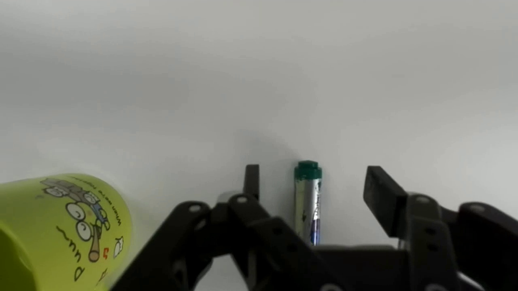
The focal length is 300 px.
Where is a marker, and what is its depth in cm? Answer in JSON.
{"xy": [307, 202], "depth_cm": 21.0}
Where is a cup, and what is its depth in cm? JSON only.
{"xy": [73, 226], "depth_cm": 15.3}
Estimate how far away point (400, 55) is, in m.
0.220
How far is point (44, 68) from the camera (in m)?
0.211
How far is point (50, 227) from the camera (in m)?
0.140
